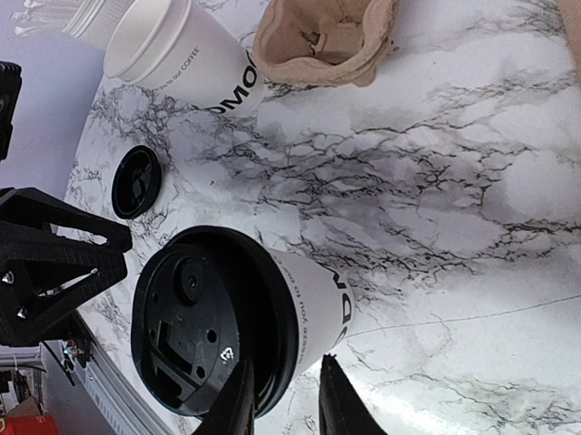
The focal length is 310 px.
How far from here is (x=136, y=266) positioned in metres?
0.345

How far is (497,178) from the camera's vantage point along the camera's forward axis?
16.1 centimetres

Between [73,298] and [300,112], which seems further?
[300,112]

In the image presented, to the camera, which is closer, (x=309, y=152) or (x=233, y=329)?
(x=233, y=329)

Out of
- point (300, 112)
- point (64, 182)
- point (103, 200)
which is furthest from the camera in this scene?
point (64, 182)

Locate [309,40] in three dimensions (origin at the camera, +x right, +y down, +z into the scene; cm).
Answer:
(2.1, -14.3, 22.9)

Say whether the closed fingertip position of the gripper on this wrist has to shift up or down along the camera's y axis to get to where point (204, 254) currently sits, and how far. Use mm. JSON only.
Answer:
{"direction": "up", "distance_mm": 38}

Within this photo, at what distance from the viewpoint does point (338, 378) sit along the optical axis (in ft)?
0.256

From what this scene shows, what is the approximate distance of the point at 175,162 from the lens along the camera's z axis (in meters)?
0.329

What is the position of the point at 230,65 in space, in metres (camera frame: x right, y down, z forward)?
(-0.043, -0.120, 0.230)

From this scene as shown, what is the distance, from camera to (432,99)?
18.9cm

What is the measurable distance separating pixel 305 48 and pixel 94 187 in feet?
1.337

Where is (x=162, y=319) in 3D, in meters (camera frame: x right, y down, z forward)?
(-0.050, 0.044, 0.120)

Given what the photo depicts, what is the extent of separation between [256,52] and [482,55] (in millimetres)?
166

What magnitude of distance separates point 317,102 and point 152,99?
26.4 centimetres

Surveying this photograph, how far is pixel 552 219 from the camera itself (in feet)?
0.453

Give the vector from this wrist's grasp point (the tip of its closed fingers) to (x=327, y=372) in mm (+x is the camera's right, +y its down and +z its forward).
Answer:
(12, -6, -11)

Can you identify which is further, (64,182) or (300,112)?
(64,182)

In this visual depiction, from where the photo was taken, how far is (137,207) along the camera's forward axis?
324 mm

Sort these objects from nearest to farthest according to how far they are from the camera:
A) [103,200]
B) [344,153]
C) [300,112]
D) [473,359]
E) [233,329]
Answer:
1. [233,329]
2. [473,359]
3. [344,153]
4. [300,112]
5. [103,200]

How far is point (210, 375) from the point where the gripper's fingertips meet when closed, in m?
0.030

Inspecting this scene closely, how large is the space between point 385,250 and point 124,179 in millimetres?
322

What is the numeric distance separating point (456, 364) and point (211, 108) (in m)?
0.274

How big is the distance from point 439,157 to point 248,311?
15.6cm

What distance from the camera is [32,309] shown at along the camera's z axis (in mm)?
121

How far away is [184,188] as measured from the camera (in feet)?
1.027

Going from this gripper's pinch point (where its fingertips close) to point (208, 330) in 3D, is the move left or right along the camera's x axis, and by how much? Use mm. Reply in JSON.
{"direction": "left", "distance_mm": 28}
